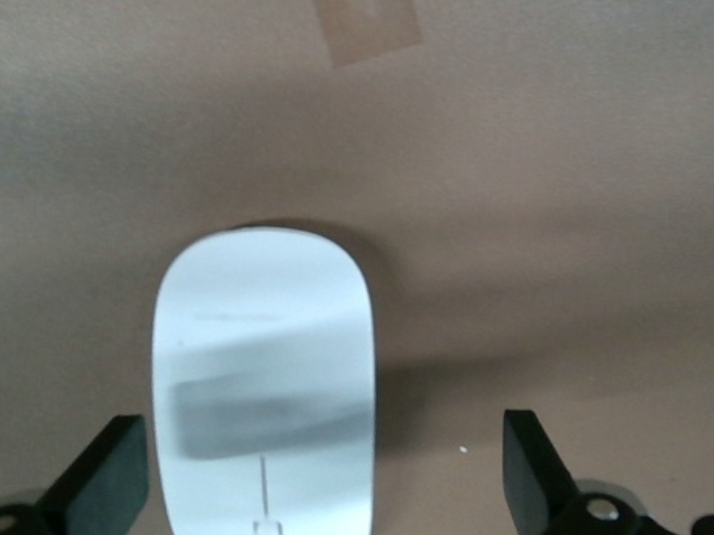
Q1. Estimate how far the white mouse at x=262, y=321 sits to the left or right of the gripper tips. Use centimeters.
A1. I'd say 1.7 cm to the left.

